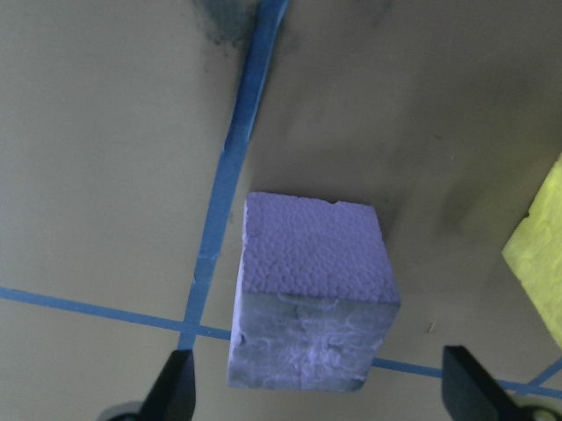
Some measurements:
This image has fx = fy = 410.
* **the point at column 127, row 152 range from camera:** 17.1cm
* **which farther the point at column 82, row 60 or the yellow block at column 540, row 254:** the yellow block at column 540, row 254
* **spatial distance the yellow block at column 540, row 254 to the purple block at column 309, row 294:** 10.9cm
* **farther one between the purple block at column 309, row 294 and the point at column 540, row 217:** the point at column 540, row 217
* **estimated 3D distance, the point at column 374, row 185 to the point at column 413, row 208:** 2.3cm
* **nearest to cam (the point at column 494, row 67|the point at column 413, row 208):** the point at column 494, row 67
